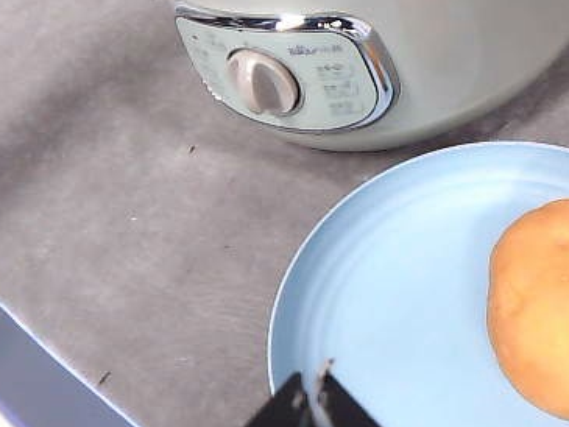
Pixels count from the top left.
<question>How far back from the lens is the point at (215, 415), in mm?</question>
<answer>357</answer>
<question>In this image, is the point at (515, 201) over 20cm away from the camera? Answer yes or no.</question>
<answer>yes</answer>
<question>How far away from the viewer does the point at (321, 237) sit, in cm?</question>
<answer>36.9</answer>
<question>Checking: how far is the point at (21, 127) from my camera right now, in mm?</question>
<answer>551</answer>
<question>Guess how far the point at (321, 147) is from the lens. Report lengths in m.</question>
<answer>0.401</answer>
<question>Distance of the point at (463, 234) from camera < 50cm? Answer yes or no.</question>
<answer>yes</answer>
